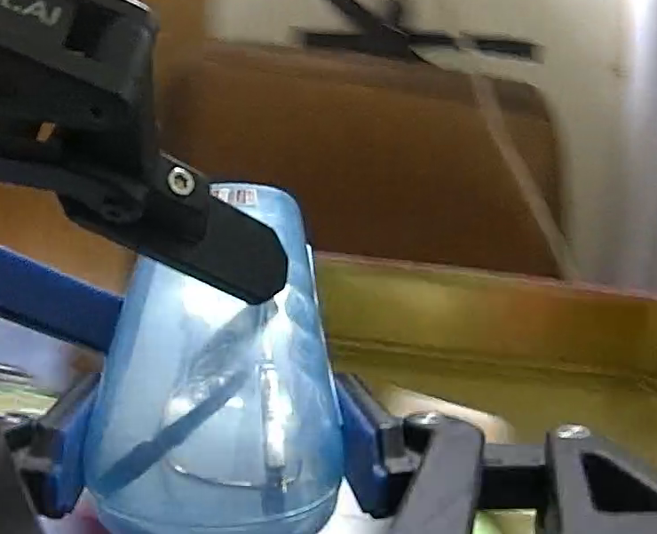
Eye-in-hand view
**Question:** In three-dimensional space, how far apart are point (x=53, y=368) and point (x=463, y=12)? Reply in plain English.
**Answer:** About 17.3 inches.

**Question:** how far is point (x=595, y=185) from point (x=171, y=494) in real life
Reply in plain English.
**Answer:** Just about 22.4 inches.

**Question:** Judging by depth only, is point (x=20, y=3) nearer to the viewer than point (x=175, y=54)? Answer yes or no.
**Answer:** Yes.

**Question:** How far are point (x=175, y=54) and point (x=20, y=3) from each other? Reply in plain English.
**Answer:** Straight line: 18.5 inches.

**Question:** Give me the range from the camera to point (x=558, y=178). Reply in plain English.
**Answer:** 21.4 inches.

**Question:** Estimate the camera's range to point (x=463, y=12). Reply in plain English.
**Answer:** Depth: 21.4 inches.

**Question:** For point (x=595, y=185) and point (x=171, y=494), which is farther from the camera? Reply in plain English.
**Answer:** point (x=595, y=185)

